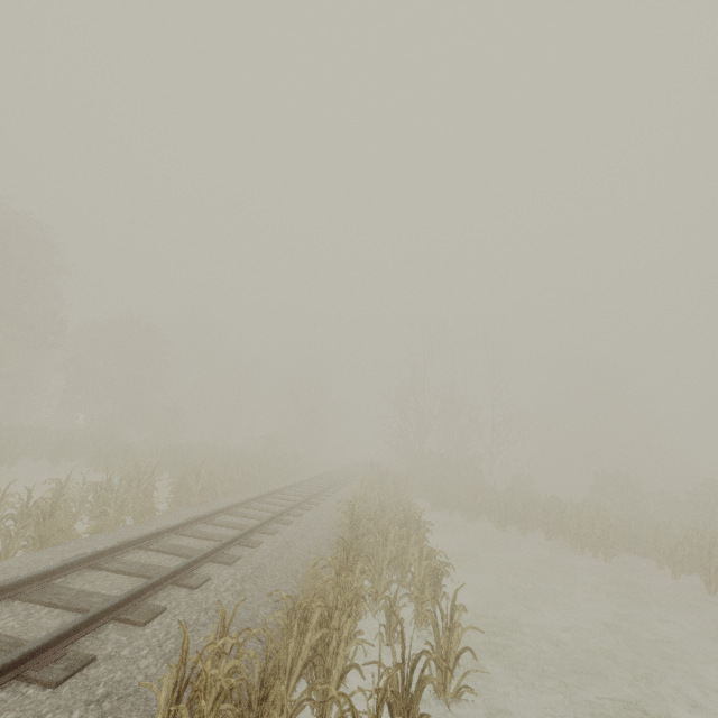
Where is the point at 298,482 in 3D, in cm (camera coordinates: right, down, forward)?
(-307, 634, 1836)

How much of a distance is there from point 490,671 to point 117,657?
6119 mm

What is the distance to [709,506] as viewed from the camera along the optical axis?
837 inches

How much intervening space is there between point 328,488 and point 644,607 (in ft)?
41.4

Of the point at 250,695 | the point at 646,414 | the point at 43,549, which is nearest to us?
the point at 250,695

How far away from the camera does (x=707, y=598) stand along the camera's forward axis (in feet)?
37.9

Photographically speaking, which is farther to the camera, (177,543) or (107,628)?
(177,543)

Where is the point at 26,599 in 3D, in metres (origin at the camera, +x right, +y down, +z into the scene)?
(-4.51, 3.26, 4.87)

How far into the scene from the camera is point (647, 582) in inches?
490

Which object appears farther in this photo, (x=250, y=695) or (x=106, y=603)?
(x=106, y=603)

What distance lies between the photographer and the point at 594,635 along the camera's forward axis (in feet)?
27.3

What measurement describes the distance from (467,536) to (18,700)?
15.8 m

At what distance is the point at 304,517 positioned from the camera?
11.8 meters

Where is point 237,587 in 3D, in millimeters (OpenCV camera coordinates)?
(-2148, 4029, 6336)

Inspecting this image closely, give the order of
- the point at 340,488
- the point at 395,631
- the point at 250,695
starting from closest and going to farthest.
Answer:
the point at 250,695 → the point at 395,631 → the point at 340,488

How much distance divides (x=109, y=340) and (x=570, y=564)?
114 ft

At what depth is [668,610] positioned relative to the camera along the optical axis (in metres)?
10.2

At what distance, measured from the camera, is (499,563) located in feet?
42.0

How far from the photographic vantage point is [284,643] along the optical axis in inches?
180

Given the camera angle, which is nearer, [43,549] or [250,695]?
[250,695]

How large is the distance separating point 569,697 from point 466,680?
67.5 inches

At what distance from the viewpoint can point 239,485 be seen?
1725 cm

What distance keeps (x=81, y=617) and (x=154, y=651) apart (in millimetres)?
951
